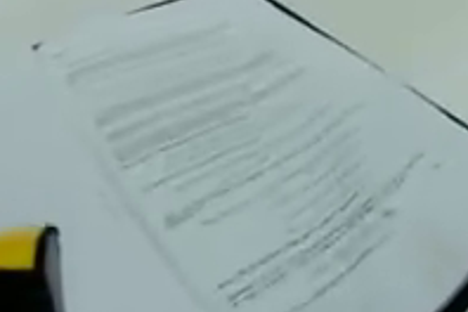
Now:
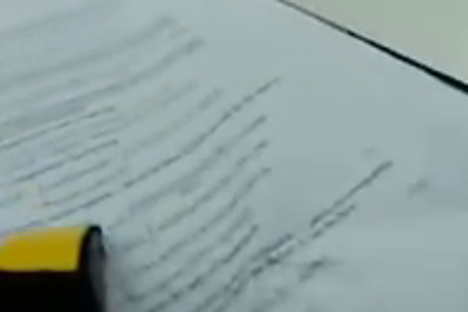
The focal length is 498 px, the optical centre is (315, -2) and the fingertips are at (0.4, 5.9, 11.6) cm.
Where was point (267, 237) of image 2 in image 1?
[338, 240]
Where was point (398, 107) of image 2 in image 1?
[424, 141]
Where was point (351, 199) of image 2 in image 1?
[392, 213]
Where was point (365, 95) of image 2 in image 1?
[405, 131]
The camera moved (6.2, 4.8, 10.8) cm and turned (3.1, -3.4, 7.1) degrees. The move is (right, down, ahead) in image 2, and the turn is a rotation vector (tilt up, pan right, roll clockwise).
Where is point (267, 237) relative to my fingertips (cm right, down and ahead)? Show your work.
In image 1: (338, 240)
Lens distortion: too large to triangulate
Depth: about 11.7 cm
Right of the camera: about -1.2 cm
Down from the camera: about 6.1 cm
From the fingertips = (right, down, depth) - fingertips = (-1.2, 6.1, 11.7) - (0.4, 5.9, 11.6) = (-1.6, 0.2, 0.1) cm
Is that point where the fingertips would close? yes
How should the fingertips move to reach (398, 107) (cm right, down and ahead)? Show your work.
In image 1: (424, 141)
Lens distortion: too large to triangulate
Depth: about 16.3 cm
Right of the camera: about 2.8 cm
Down from the camera: about 3.7 cm
From the fingertips = (right, down, depth) - fingertips = (2.8, 3.7, 16.3) - (0.4, 5.9, 11.6) = (2.4, -2.2, 4.7) cm
Is that point where the fingertips would close? no
